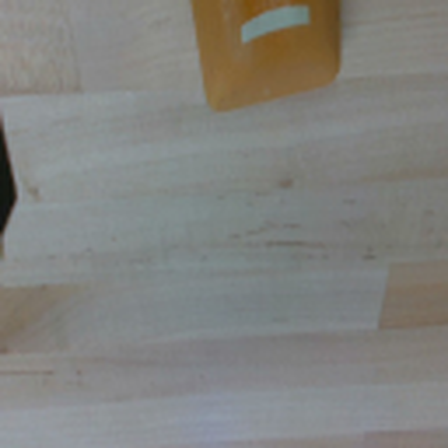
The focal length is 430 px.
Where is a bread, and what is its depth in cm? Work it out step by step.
Position in the image: (267, 47)
Edges: (201, 56), (337, 56)
Size in the image = 337 - 201 = 136 px
Real size ≈ 4.4 cm
Distance from the camera = focal length * real size / size in the image = 430 * 4.4 / 136 = 13.9 cm
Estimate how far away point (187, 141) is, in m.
0.175
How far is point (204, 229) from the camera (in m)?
0.195
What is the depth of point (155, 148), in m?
0.176
